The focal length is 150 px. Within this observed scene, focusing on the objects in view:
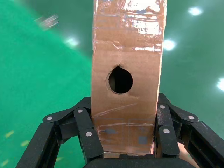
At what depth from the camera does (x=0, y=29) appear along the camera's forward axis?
602mm

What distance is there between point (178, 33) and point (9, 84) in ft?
2.316

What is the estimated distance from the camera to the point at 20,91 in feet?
1.807

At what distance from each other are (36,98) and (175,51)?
1.902 feet

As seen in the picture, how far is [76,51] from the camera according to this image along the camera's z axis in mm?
609

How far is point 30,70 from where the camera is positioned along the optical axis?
22.56 inches

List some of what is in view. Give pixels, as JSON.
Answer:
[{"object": "box", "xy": [127, 46]}]

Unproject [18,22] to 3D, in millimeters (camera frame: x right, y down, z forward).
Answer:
(-368, -244, 617)

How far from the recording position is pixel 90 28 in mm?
639

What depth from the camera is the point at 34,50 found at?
59.4 centimetres

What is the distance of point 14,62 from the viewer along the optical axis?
0.575 m

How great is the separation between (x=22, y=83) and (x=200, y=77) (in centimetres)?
69.9

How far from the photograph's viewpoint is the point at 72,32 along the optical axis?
24.70 inches

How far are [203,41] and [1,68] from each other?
831 millimetres

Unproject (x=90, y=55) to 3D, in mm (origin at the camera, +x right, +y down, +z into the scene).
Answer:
(-84, -114, 610)
